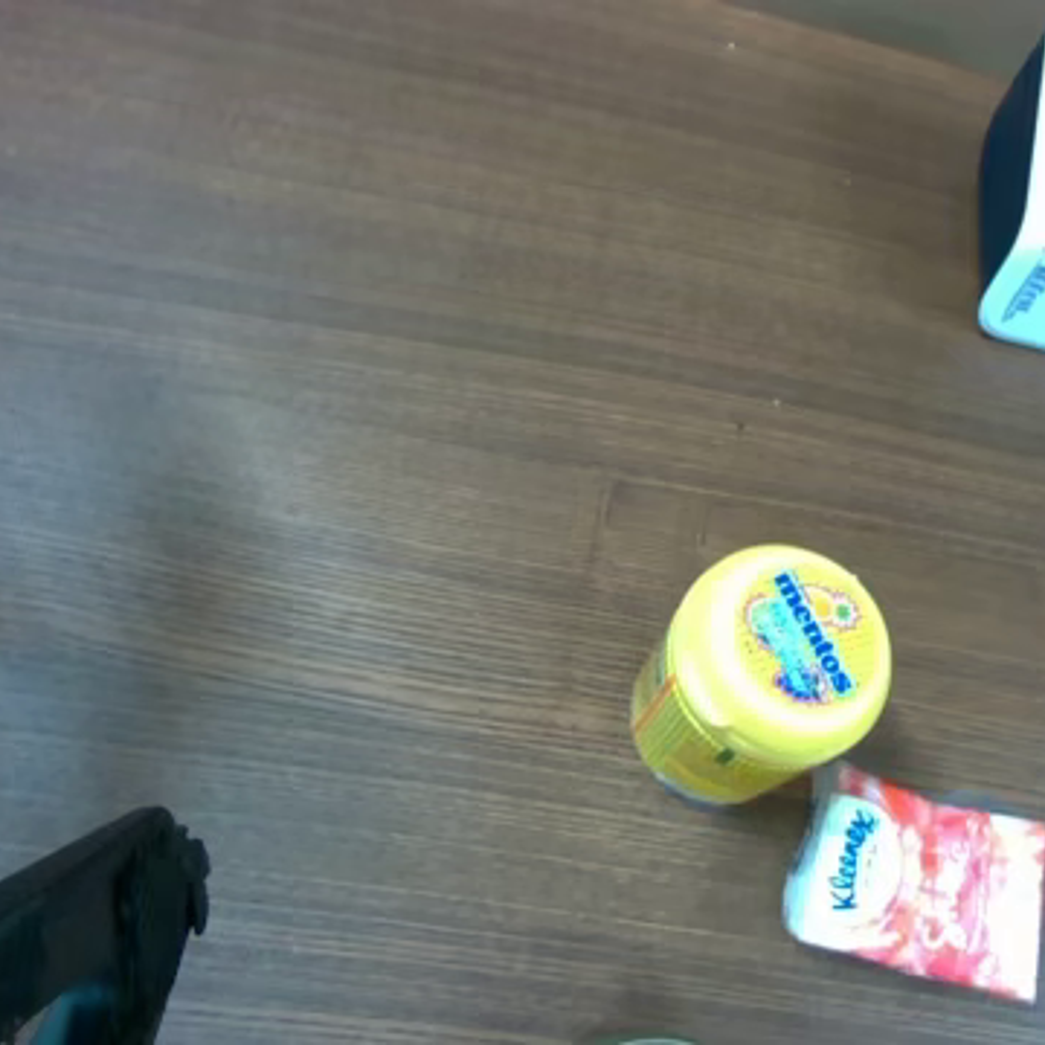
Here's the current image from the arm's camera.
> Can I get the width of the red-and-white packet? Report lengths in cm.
5.0
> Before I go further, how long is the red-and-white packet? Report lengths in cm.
7.4
